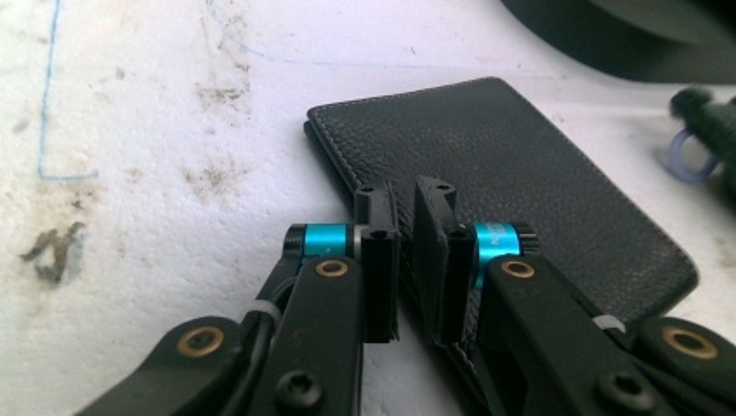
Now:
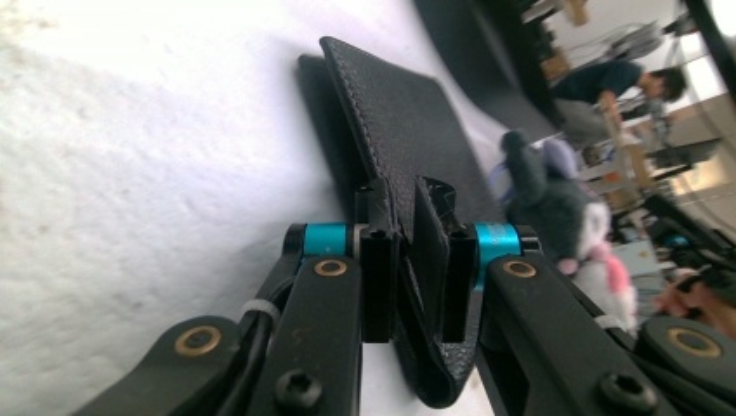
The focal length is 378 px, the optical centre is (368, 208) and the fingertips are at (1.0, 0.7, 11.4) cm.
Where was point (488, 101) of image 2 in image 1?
[654, 68]
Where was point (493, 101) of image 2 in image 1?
[662, 65]
